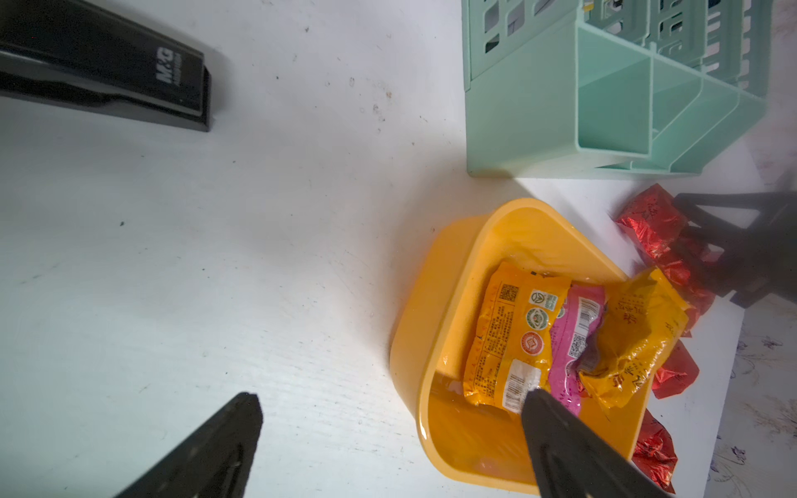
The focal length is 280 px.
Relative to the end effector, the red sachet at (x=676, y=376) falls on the right.
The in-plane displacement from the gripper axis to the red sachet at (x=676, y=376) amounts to 34.7 cm to the right and 20.0 cm down.
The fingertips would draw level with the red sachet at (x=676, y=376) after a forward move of 17.4 cm.
